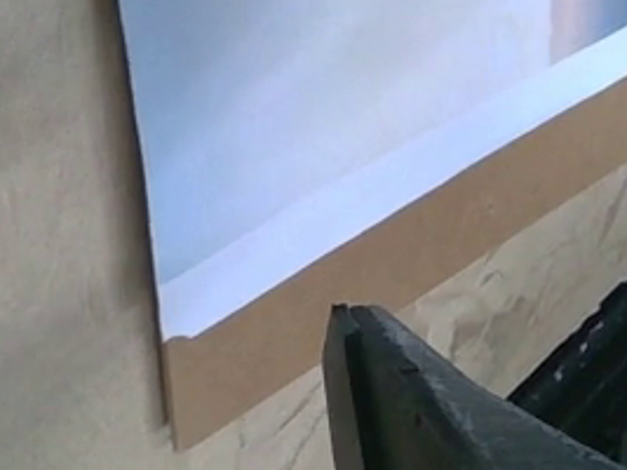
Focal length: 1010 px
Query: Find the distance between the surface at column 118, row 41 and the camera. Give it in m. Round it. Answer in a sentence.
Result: The surface at column 118, row 41 is at a depth of 0.17 meters.
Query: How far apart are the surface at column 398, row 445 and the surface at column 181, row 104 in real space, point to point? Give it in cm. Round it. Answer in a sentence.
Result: Measured in 3D, the distance from the surface at column 398, row 445 to the surface at column 181, row 104 is 9 centimeters.
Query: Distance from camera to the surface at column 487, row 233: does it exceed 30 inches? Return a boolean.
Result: False
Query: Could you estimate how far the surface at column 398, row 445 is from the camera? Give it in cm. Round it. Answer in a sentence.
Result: The camera is separated from the surface at column 398, row 445 by 11 centimeters.
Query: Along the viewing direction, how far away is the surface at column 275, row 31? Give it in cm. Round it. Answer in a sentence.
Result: The surface at column 275, row 31 has a depth from the camera of 20 centimeters.
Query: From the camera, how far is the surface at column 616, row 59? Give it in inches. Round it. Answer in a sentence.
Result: Along the camera's viewing axis, the surface at column 616, row 59 is 12 inches out.
